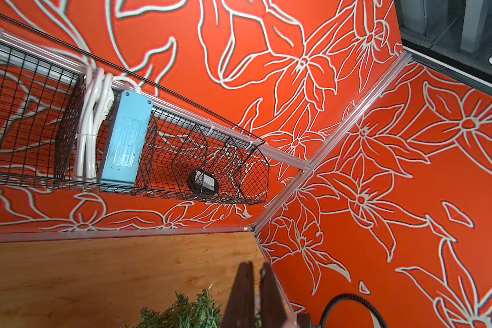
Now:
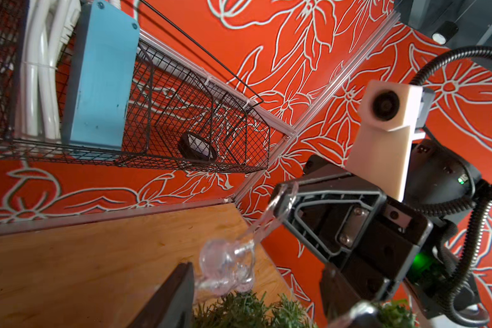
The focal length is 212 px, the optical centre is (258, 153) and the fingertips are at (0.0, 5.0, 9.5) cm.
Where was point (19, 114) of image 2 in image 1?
[73, 163]
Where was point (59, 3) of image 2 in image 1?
[101, 98]
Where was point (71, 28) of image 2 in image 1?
[107, 110]
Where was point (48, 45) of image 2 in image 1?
[93, 122]
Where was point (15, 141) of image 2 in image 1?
[69, 180]
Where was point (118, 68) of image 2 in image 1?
[135, 131]
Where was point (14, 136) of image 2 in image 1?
[69, 176]
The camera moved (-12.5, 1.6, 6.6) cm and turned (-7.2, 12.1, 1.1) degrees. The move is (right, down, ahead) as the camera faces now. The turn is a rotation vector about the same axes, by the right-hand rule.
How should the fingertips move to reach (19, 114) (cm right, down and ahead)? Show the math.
In image 1: (73, 163)
Lens distortion: small
With the camera's turn undone = (73, 163) rotated by (7.2, -12.1, -1.1) degrees = (-26, 140)
Parallax in x = -26 - 19 = -45 px
Pixels from centre = -26 - 258 = -284 px
Depth = (focal length · move right - pixels from centre · move ahead) / parallax = (212 · (-12.5) - (-284) · 6.6) / (-45) = (-2650 - (-1874.4)) / (-45) = -775.6 / (-45) = 17.2 cm
Right of the camera ≈ -19.5 cm
Down from the camera ≈ -3.0 cm
From the fingertips = (right, down, depth) - fingertips = (-19.5, -3.0, 17.2) - (0.0, 5.0, 9.5) = (-19.5, -8.0, 7.7) cm
Between the fingers? no
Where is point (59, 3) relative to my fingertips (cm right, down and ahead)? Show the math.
In image 1: (101, 98)
Lens distortion: small
With the camera's turn undone = (101, 98) rotated by (7.2, -12.1, -1.1) degrees = (5, 57)
Parallax in x = 5 - 59 = -54 px
Pixels from centre = 5 - 258 = -253 px
Depth = (focal length · move right - pixels from centre · move ahead) / parallax = (212 · (-12.5) - (-253) · 6.6) / (-54) = (-2650 - (-1669.8)) / (-54) = -980.2 / (-54) = 18.2 cm
Right of the camera ≈ -17.2 cm
Down from the camera ≈ -12.1 cm
From the fingertips = (right, down, depth) - fingertips = (-17.2, -12.1, 18.2) - (0.0, 5.0, 9.5) = (-17.2, -17.1, 8.7) cm
Between the fingers? no
